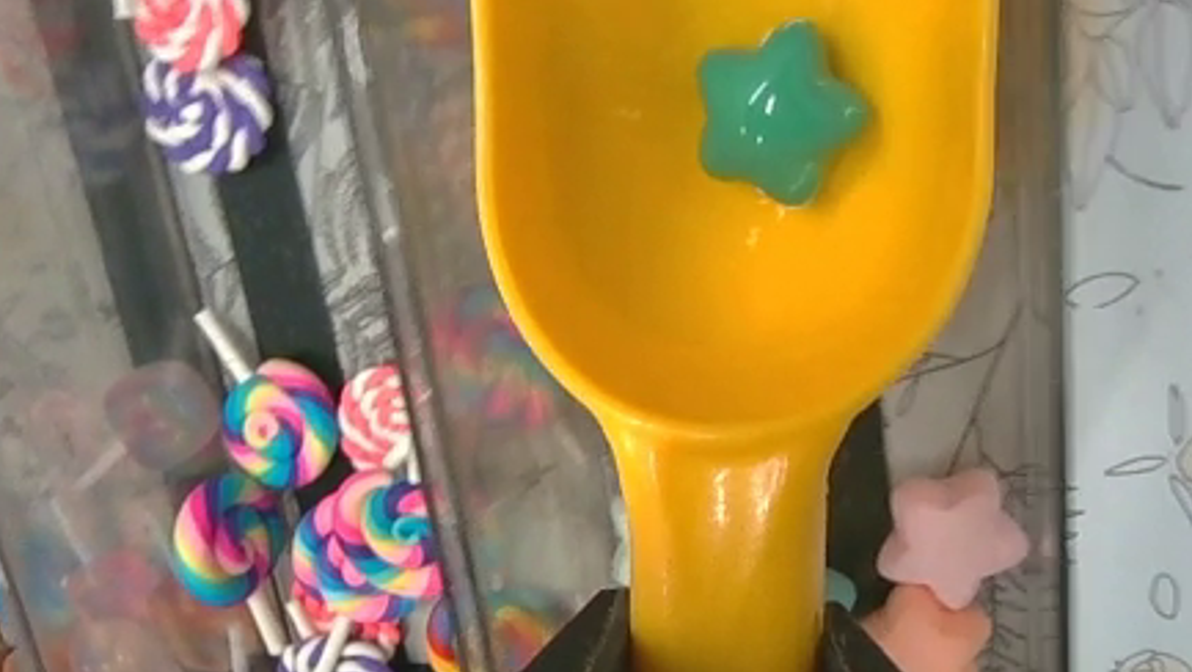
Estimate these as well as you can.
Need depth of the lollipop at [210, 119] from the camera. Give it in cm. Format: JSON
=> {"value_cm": 19.2}
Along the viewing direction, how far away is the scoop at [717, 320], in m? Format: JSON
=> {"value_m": 0.124}
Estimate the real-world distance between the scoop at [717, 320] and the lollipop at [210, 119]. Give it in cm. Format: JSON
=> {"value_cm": 12.3}
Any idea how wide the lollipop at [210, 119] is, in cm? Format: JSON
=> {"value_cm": 1.7}
